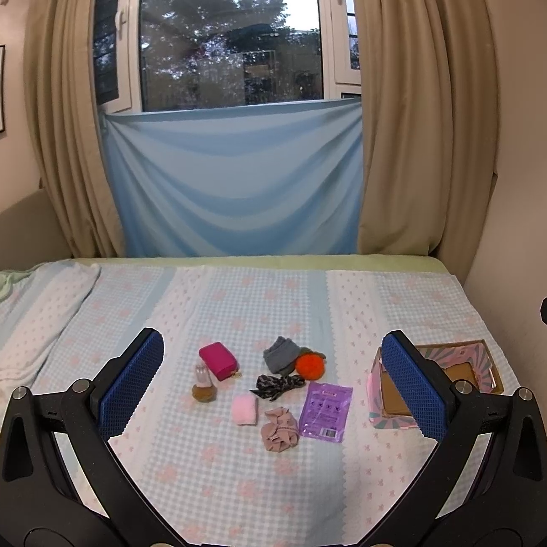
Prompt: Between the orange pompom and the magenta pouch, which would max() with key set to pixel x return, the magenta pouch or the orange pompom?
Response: the orange pompom

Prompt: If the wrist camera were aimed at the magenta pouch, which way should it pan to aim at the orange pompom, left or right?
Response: right

